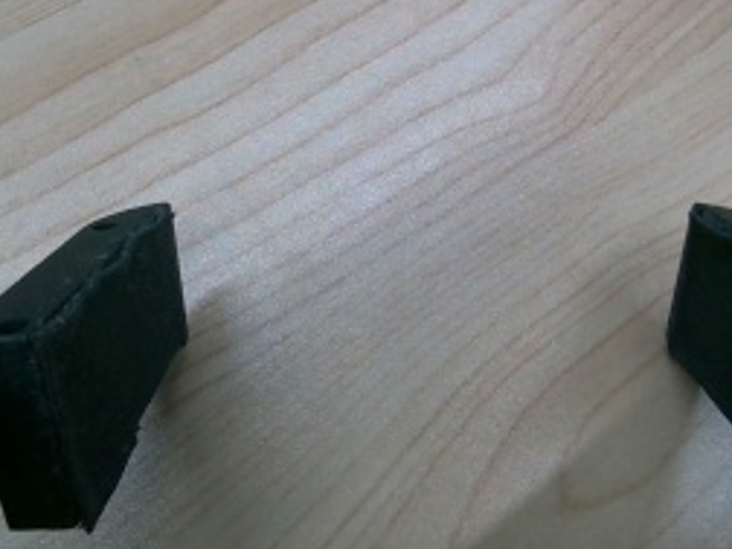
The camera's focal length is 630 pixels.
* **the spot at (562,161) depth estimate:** 11.4 cm
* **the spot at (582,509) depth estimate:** 9.1 cm
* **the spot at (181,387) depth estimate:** 9.9 cm
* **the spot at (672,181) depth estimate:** 11.2 cm
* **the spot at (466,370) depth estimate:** 9.9 cm
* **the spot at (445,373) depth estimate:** 9.9 cm
